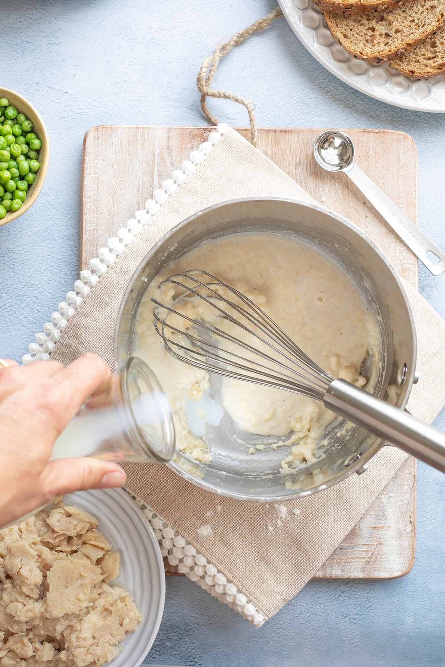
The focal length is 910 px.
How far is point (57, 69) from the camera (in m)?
0.65
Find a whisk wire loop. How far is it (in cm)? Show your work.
Position in the image: (230, 357)
Opposite edges: (151, 299), (325, 390)
Span in the image = sqrt((325 - 151)^2 + (390 - 299)^2) = 196 px
Actual span: about 12.1 cm
Distance = focal length * actual span / span in the image = 910 * 12.1 / 196 = 56.2 cm
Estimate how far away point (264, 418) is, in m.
0.57
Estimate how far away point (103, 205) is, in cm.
60.5
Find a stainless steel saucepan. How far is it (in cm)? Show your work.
Position in the image: (371, 291)
Opposite edges: (280, 200), (296, 496)
Span in the image = sqrt((296 - 280)^2 + (496 - 200)^2) = 296 px
Actual span: about 17.8 cm
Distance = focal length * actual span / span in the image = 910 * 17.8 / 296 = 54.7 cm
